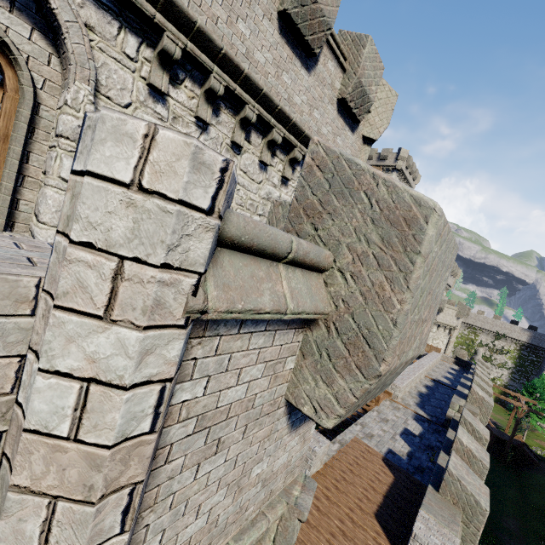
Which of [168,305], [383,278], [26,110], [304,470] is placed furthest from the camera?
[304,470]

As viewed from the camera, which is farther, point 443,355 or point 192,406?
point 443,355

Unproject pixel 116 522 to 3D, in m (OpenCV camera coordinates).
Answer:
(-0.68, 1.09, 1.19)

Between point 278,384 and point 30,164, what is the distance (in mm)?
5097

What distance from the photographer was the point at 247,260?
1.54 meters

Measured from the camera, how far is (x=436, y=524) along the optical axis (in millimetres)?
7582

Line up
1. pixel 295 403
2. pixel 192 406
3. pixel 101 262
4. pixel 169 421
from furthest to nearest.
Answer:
pixel 295 403
pixel 192 406
pixel 169 421
pixel 101 262

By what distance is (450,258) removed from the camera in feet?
8.38

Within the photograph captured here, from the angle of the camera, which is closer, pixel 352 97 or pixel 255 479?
pixel 255 479

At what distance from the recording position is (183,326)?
1.16m

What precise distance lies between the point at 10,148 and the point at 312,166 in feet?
15.1

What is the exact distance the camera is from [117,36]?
4352 mm

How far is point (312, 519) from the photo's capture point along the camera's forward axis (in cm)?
770

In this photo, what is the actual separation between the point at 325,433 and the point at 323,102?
1612 cm

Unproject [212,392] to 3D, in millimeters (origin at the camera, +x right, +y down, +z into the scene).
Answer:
(-347, 692, 1576)

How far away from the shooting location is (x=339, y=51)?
311 inches

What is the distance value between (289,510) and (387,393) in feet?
58.6

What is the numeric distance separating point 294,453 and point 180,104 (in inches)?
240

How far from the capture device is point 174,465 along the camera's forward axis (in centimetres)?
150

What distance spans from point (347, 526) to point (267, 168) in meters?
10.4

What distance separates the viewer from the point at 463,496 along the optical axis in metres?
8.36

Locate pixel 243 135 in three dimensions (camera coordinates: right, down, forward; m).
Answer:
(-0.68, -3.26, 6.50)
